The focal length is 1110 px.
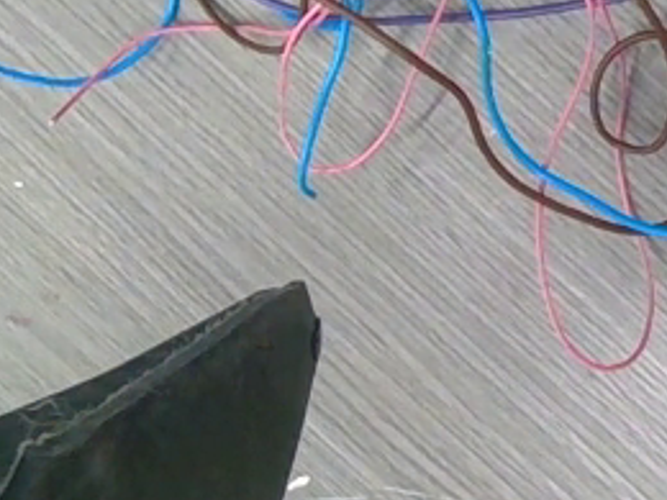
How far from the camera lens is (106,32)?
0.985ft

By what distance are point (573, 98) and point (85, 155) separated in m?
0.137

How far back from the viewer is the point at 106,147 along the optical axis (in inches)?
12.36

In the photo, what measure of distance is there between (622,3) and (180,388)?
0.151 m

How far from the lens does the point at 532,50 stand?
24.5 centimetres

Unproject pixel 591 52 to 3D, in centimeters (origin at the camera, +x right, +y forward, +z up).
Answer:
(5.6, 23.7, 4.3)

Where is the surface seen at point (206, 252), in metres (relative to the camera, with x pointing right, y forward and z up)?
(-0.031, 0.311, 0.000)

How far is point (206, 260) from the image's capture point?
0.312 m

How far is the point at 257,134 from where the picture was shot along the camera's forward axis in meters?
0.289

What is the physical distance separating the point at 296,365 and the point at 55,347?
0.689 feet

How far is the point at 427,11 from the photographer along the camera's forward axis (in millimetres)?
254

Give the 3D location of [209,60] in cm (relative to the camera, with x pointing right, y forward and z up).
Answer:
(-2.9, 28.8, 4.7)

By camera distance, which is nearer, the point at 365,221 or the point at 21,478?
the point at 21,478

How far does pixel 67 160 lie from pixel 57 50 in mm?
30

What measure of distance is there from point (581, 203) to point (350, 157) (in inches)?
2.33

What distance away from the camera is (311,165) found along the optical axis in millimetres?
284

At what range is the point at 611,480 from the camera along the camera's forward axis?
0.276m

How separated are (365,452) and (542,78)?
11.9cm

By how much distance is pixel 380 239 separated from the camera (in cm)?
28.3
